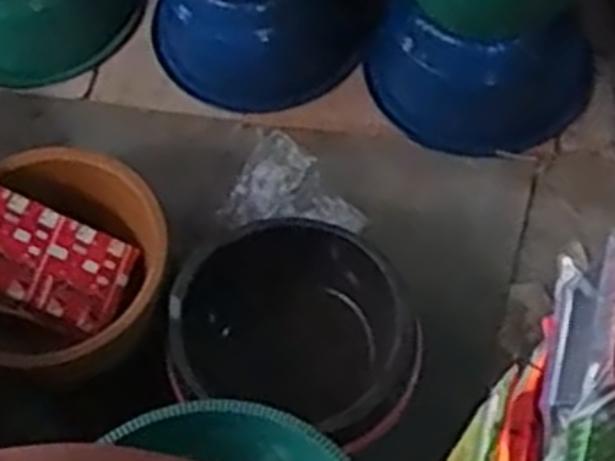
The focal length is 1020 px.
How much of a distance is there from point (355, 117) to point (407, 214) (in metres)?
0.181

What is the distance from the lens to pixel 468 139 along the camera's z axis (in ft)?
5.401

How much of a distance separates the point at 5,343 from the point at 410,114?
2.360 ft

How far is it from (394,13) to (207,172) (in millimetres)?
395

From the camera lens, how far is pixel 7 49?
169.8 cm

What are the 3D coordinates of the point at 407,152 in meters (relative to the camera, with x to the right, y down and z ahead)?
(0.159, -0.124, 1.631)

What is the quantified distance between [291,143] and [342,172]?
0.093 meters

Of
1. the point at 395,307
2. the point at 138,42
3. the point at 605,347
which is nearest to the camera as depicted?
the point at 605,347

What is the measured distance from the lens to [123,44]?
68.15 inches

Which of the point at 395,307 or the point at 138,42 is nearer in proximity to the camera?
the point at 395,307

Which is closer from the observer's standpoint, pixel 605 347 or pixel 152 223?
pixel 605 347

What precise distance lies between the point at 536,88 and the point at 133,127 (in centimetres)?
64.8

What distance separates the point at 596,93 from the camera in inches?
67.45

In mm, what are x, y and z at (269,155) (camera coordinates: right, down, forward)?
(-60, -120, 1624)

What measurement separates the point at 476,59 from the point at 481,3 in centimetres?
8.7

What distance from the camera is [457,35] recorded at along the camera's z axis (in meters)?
1.563

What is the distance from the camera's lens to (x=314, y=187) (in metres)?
1.596

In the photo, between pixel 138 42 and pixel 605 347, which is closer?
pixel 605 347

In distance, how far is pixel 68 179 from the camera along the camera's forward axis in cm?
139.1

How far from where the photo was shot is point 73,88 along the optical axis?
1.721m

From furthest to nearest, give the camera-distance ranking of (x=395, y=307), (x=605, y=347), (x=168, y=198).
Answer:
(x=168, y=198)
(x=395, y=307)
(x=605, y=347)

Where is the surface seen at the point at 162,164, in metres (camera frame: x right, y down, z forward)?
(-0.230, -0.106, 1.620)

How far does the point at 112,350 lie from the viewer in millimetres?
1355
